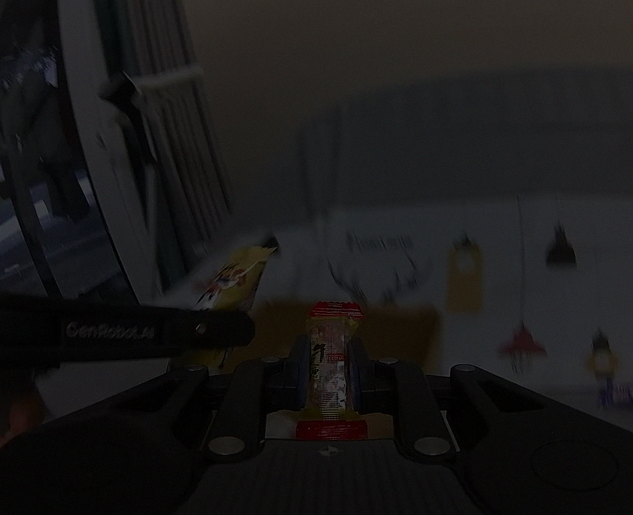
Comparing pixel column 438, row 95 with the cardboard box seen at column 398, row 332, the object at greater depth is pixel column 438, row 95.
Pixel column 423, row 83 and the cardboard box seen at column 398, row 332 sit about 49.4 centimetres from each other.
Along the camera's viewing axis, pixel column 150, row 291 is 117.7 centimetres out.
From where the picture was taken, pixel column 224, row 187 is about 114.4 centimetres away.
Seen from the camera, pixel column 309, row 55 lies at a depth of 82.5 centimetres.
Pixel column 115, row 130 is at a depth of 95.3 centimetres.
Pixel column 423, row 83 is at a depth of 62.3 centimetres.
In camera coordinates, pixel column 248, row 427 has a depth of 6.3 centimetres.
